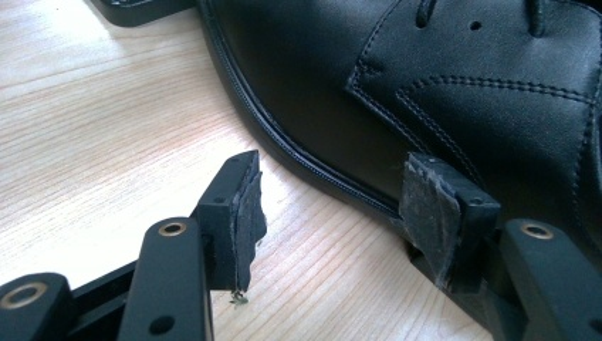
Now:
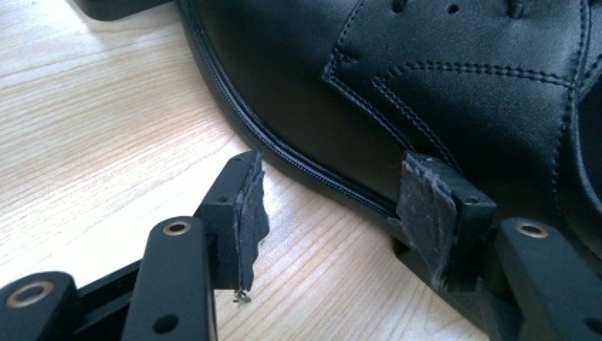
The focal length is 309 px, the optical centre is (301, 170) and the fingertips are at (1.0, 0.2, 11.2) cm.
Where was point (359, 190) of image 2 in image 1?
[374, 195]
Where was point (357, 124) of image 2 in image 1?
[378, 133]
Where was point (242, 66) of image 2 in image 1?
[264, 74]
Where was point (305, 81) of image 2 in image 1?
[328, 91]
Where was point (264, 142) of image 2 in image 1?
[283, 148]
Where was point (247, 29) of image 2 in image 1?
[272, 39]
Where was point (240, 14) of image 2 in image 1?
[263, 25]
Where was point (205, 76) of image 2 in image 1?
[225, 82]
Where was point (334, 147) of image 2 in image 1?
[354, 154]
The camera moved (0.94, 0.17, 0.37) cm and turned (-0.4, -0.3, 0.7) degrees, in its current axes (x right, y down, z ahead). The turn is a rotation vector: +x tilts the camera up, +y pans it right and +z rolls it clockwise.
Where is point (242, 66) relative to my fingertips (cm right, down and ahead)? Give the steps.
Match in image 1: (264, 74)
Lens distortion: small
Corrected for the turn = (264, 74) rotated by (0.4, 0.3, -0.7) degrees = (264, 72)
Shift in x = 264 − 242 = 22 px
Pixels from centre = 264 − 301 = -37 px
Depth = (focal length × move right − pixels from centre × move ahead) / shift = (309 × 0.94 − (-37) × 0.37) / 22 = (290.46 − (-13.69)) / 22 = 304.15 / 22 = 13.8 cm
Right of the camera = (x − centre x) × depth / focal length = (242 − 301) × 13.8 / 309 = -2.6 cm
Down from the camera = (y − centre y) × depth / focal length = (66 − 170) × 13.8 / 309 = -4.6 cm
From the fingertips = (right, down, depth) − fingertips = (-2.6, -4.6, 13.8) − (1.0, 0.2, 11.2) = (-3.6, -4.8, 2.6) cm
Between the fingers? no
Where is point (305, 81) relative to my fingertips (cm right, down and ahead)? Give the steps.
Match in image 1: (328, 91)
Lens distortion: small
Corrected for the turn = (328, 91) rotated by (0.4, 0.3, -0.7) degrees = (329, 88)
Shift in x = 329 − 305 = 24 px
Pixels from centre = 329 − 301 = 28 px
Depth = (focal length × move right − pixels from centre × move ahead) / shift = (309 × 0.94 − 28 × 0.37) / 24 = (290.46 − 10.36) / 24 = 280.1 / 24 = 11.7 cm
Right of the camera = (x − centre x) × depth / focal length = (305 − 301) × 11.7 / 309 = 0.2 cm
Down from the camera = (y − centre y) × depth / focal length = (81 − 170) × 11.7 / 309 = -3.4 cm
From the fingertips = (right, down, depth) − fingertips = (0.2, -3.4, 11.7) − (1.0, 0.2, 11.2) = (-0.8, -3.6, 0.5) cm
Between the fingers? no
